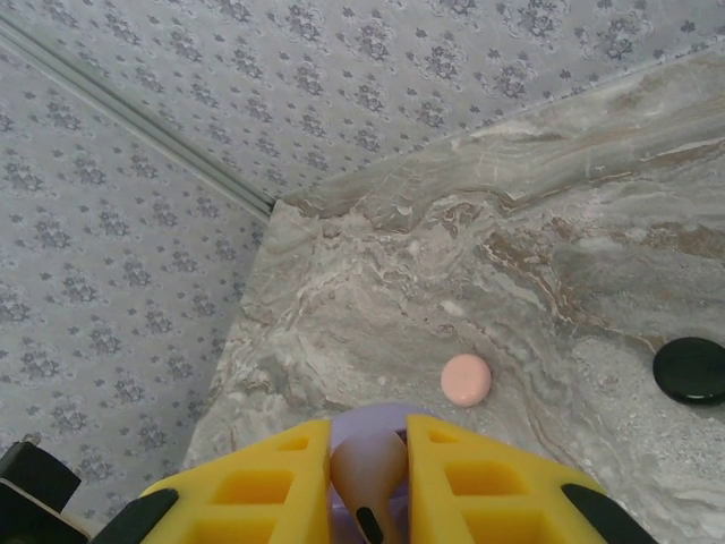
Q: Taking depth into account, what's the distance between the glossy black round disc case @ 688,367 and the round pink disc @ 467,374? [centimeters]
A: 17.2 cm.
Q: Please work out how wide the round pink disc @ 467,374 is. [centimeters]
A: 4.8 cm.
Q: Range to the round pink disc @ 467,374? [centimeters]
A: 41.5 cm.
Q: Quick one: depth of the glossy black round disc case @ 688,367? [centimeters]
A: 30.7 cm.
